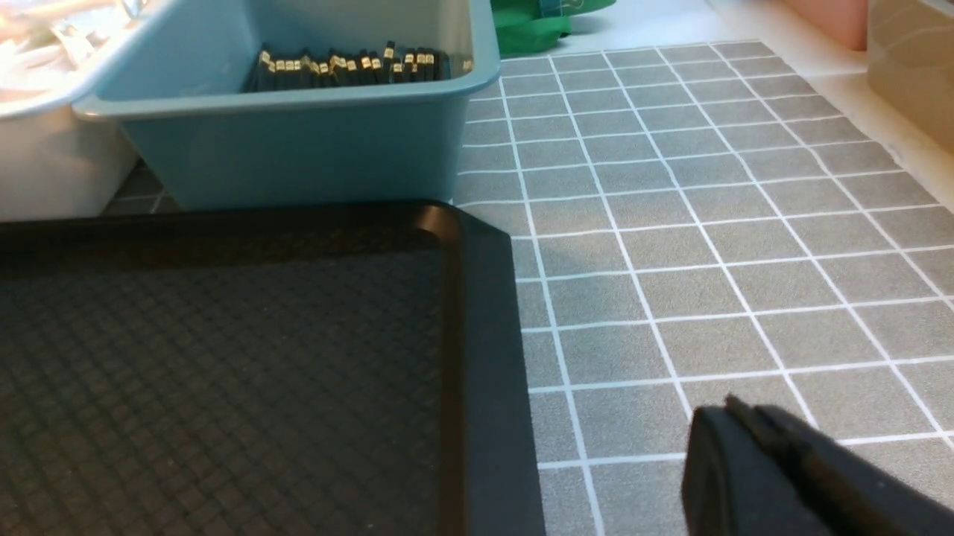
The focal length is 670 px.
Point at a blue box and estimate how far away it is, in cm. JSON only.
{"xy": [299, 148], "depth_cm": 37.9}
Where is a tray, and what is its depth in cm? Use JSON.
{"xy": [223, 372], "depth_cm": 32.4}
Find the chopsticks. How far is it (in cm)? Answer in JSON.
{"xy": [351, 67], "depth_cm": 57.8}
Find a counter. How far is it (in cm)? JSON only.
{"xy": [709, 223], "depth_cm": 40.9}
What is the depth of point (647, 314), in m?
0.351
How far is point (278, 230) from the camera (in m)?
0.409
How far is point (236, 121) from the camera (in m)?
0.360
